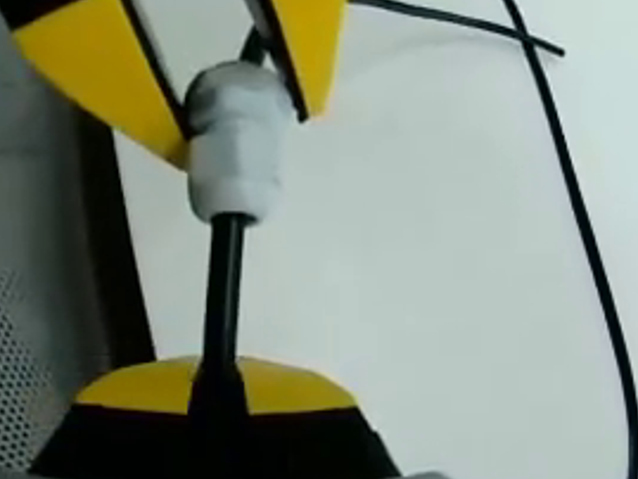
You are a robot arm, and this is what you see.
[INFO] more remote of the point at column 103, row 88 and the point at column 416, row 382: point at column 416, row 382
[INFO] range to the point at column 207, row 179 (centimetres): 9
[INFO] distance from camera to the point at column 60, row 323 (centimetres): 18
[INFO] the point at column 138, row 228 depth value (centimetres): 20
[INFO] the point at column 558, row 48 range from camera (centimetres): 33
